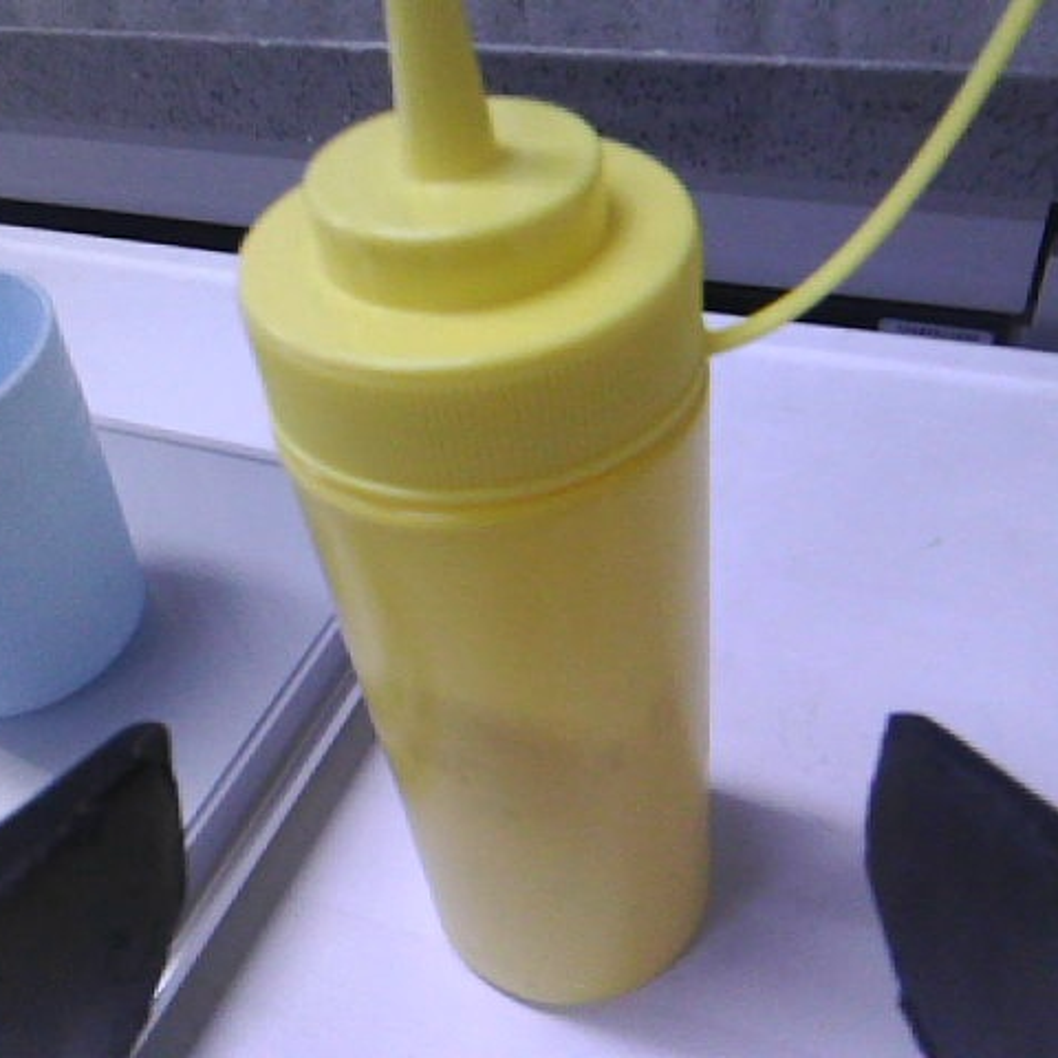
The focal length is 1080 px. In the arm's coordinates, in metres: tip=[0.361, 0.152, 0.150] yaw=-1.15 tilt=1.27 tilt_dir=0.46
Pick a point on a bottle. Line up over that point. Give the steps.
Bottle: at (474, 285)
Going straight down, the gripper lands: below the image
Offset right in the image: about -0.003 m
Offset up in the image: about 0.043 m
Image right, in the arm's axes = (cos(yaw), sin(yaw)) = (cos(-1.15), sin(-1.15)) = (0.408, -0.913)
Image up, in the arm's axes = (-sin(yaw), cos(yaw)) = (0.913, 0.408)
Move = offset right * image right + offset up * image up = -0.003 * (0.408, -0.913) + 0.043 * (0.913, 0.408) = (0.038, 0.020) m
Target = tip + move = (0.361, 0.152) + (0.038, 0.020) = (0.399, 0.172) m
Distance to move = sqrt(0.038^2 + 0.020^2) = 0.043 m
Lined up to begin with (within 0.02 m)? 0.043 >= 0.02, so no
